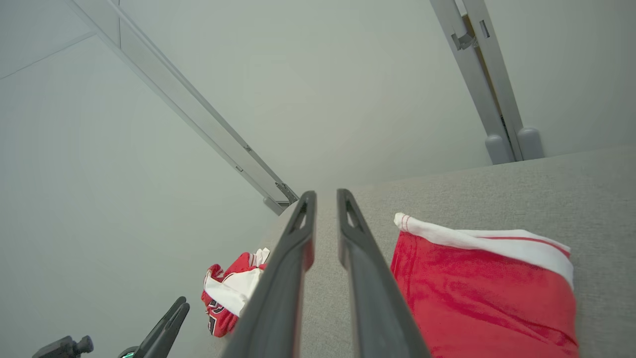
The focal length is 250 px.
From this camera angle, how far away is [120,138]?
3.130 ft

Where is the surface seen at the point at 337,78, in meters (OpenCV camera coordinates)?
(0.051, -0.286, 0.708)

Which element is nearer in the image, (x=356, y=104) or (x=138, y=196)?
(x=356, y=104)

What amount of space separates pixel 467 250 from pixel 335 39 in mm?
590

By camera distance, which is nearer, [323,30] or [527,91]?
[527,91]

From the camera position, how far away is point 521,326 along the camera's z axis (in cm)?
18.1

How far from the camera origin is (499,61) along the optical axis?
0.494m

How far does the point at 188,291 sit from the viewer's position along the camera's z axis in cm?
102.2

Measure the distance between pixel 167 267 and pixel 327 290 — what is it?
0.907 meters

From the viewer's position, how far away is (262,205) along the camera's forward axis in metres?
1.314

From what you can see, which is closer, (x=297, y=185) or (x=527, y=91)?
(x=527, y=91)

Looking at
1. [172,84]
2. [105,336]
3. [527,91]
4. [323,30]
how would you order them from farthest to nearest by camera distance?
[172,84], [105,336], [323,30], [527,91]

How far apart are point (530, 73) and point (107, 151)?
1.320m

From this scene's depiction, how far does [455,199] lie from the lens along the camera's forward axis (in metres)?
0.368

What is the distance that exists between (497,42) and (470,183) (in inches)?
12.37

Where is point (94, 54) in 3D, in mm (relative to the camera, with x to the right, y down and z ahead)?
(-798, -435, 828)

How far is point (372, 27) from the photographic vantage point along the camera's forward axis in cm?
56.7

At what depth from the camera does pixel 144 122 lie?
1.015m

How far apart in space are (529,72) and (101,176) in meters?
1.322

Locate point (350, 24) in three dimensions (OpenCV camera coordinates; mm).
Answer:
(73, -367, 585)

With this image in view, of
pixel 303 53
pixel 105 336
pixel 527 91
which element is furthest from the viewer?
pixel 105 336

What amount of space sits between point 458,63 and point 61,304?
1323 millimetres

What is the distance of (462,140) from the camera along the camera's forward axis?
65.3cm
